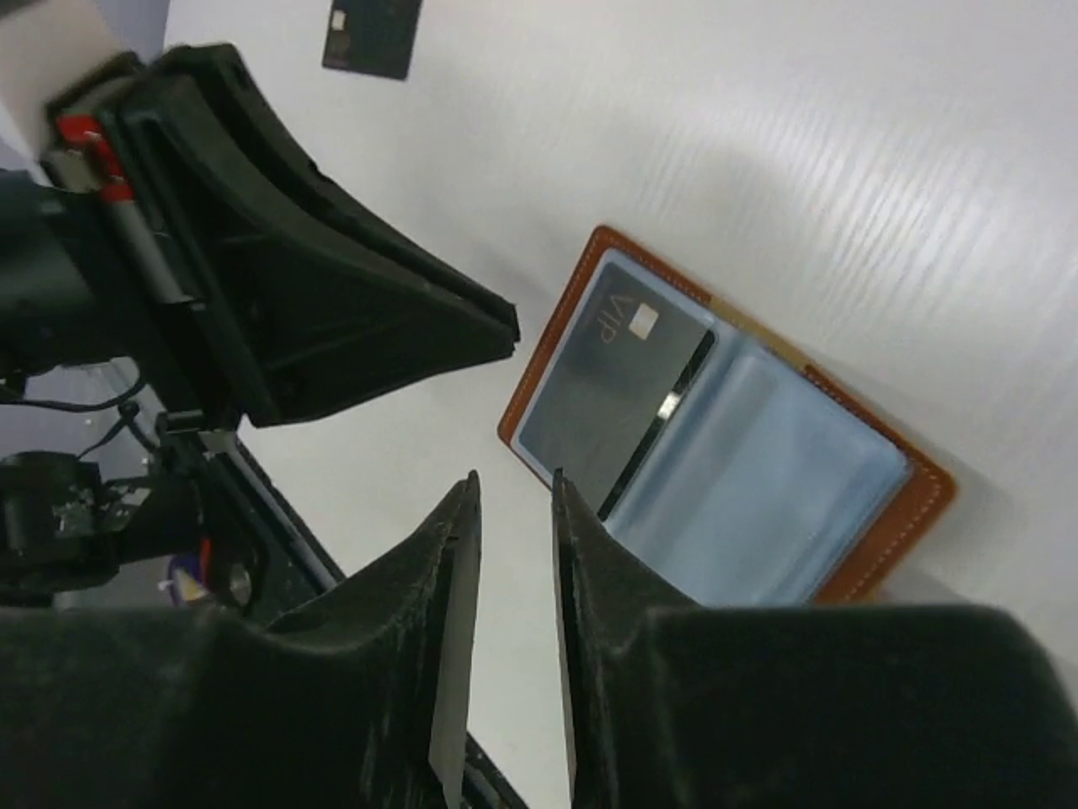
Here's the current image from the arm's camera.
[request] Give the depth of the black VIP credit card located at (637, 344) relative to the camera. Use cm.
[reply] Approximately 23.9 cm.
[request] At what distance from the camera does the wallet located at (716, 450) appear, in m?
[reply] I'd estimate 0.220 m.
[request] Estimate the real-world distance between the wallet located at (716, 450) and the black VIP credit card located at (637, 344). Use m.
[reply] About 0.048 m, straight-line.
